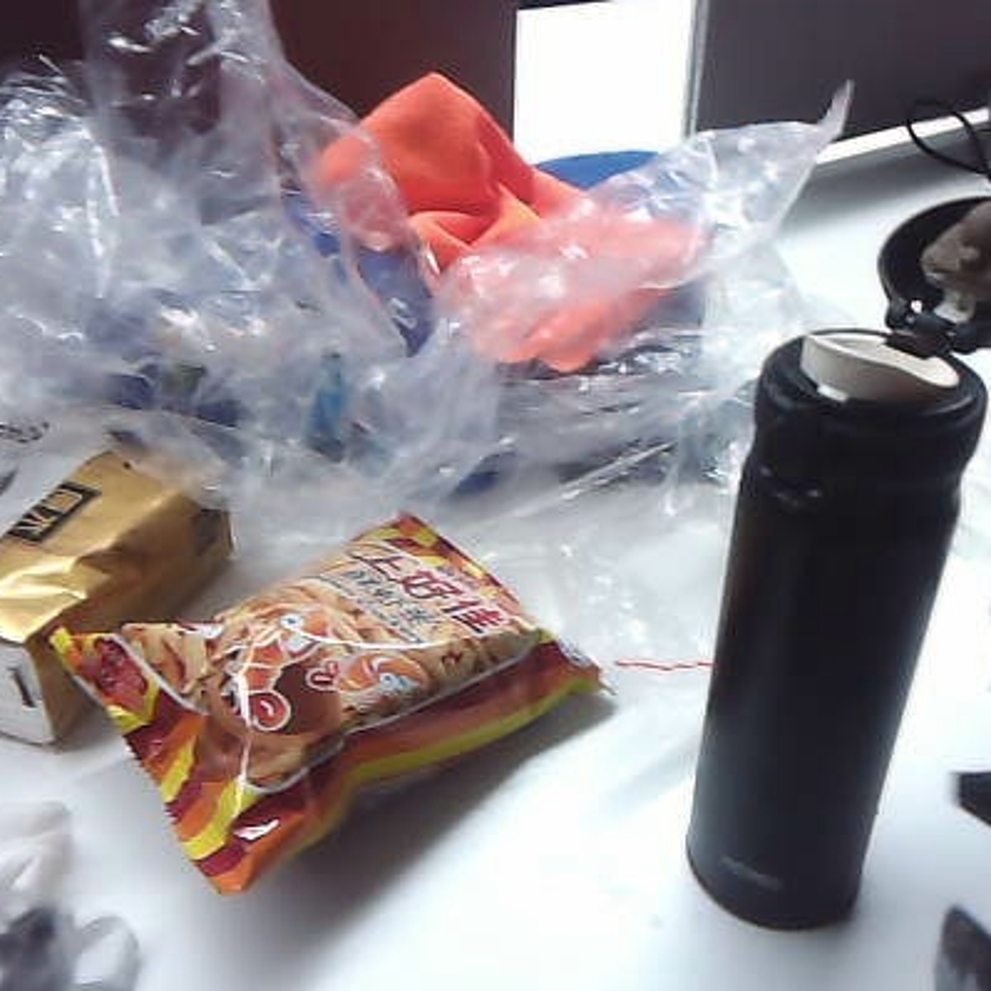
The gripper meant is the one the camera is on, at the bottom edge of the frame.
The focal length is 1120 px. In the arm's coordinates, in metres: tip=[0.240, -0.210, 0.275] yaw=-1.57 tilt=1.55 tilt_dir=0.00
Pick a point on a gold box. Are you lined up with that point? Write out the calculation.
Gold box: pixel (21, 584)
Going straight down, the gripper lands: below the image
Gap right in the image ≈ -0.216 m
Gap up in the image ≈ 0.298 m
Image right, in the arm's axes = (cos(yaw), sin(yaw)) = (cos(-1.57), sin(-1.57)) = (0.001, -1.000)
Image up, in the arm's axes = (-sin(yaw), cos(yaw)) = (1.000, 0.001)
Move = gap right · image right + gap up · image up = -0.216 · (0.001, -1.000) + 0.298 · (1.000, 0.001) = (0.298, 0.216) m
Target = tip + move = (0.240, -0.210) + (0.298, 0.216) = (0.538, 0.006) m
Length of the move = √(0.298² + 0.216²) = 0.368 m
Lined up (within 0.02 m)? 0.368 ≥ 0.02, so no
